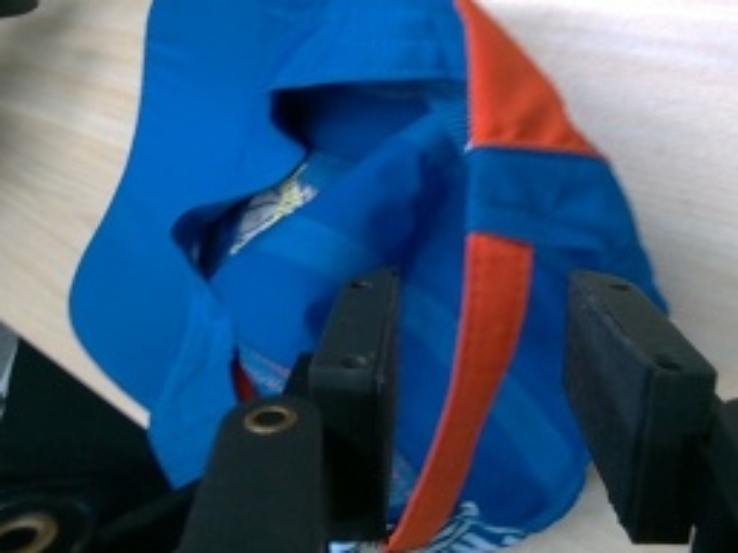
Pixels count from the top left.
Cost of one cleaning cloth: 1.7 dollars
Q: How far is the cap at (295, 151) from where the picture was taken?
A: 243 mm
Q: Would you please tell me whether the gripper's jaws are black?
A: Yes, they are black.
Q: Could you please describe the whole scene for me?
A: A blue fabric cap with orange-red trim lies on a pale, wood-grained surface, with part of its inside showing. Two black gripper jaws reach over it from the lower part of the view. Some dark items are also visible at the lower left.
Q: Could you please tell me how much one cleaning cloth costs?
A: One cleaning cloth costs 1.7 dollars.
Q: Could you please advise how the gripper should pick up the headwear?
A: Pinch a fold of the soft fabric gently between the jaws and lift slowly.
